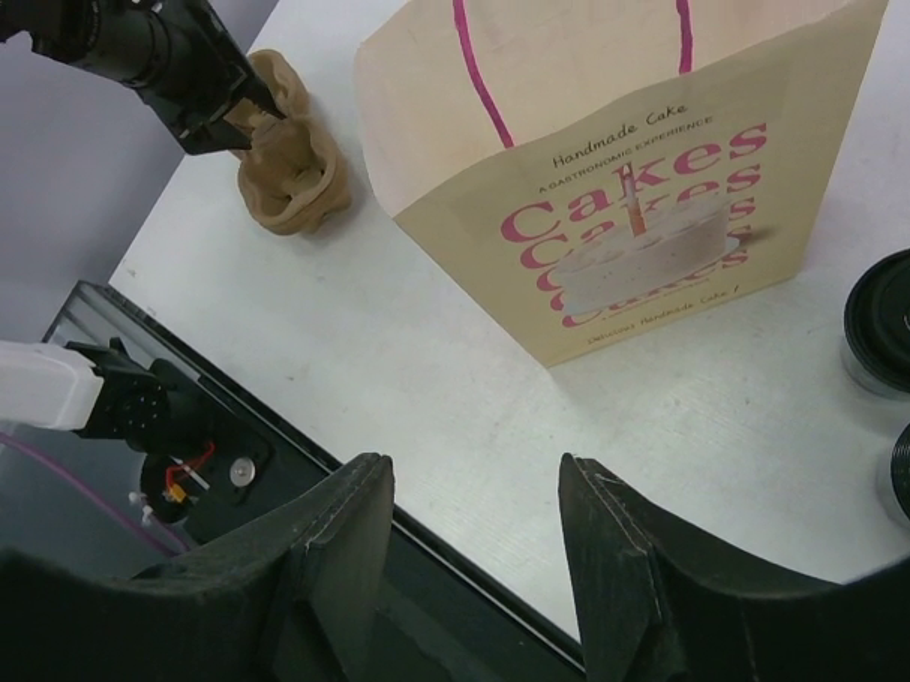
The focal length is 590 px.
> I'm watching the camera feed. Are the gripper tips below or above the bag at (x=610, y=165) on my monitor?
Below
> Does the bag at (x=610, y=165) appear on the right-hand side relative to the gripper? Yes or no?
Yes
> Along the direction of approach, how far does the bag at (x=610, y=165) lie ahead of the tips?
16.0 cm
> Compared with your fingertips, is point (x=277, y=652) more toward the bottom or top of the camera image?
Bottom
